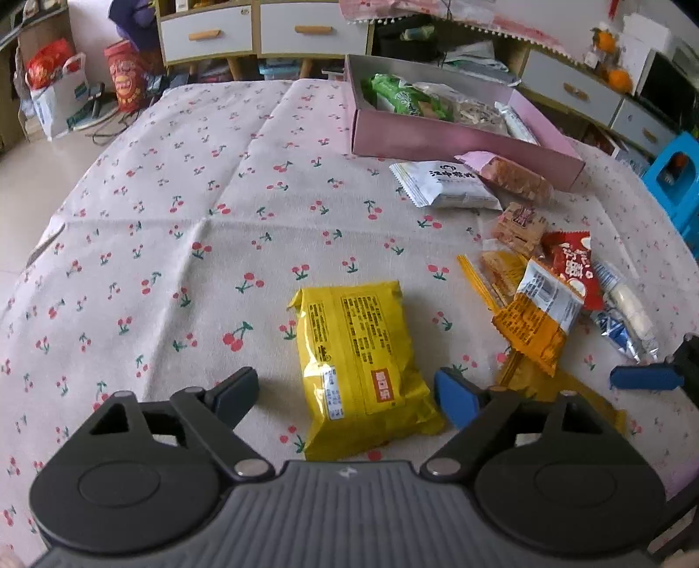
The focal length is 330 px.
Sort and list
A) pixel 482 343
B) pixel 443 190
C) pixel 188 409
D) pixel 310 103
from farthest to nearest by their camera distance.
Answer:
pixel 310 103, pixel 443 190, pixel 482 343, pixel 188 409

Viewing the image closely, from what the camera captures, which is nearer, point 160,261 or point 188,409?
point 188,409

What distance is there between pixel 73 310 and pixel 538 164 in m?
0.410

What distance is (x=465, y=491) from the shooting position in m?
0.052

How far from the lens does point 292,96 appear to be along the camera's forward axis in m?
0.334

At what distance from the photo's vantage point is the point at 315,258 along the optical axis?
197mm

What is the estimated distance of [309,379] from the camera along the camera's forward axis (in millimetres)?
138

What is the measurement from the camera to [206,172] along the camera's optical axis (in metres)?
0.242

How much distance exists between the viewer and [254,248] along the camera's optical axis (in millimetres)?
198

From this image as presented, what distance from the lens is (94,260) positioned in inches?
7.29

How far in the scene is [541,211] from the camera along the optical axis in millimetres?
255

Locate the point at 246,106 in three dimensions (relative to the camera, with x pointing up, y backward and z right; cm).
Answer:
(22.3, -32.0, -11.8)

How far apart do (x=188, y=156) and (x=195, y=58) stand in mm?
1014

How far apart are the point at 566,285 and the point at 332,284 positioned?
158 mm

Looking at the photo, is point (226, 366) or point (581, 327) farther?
point (581, 327)

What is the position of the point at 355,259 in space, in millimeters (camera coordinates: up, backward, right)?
(23, -199, 5)

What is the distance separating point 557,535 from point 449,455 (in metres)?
0.032

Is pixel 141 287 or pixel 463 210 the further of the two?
pixel 463 210

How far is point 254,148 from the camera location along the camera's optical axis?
0.264 meters

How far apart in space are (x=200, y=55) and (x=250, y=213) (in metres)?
1.111

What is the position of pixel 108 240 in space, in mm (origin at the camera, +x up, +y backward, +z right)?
(43, -196, -181)

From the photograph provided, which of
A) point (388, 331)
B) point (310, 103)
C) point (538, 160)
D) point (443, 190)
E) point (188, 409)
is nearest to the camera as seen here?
point (188, 409)

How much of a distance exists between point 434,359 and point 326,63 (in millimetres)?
1143
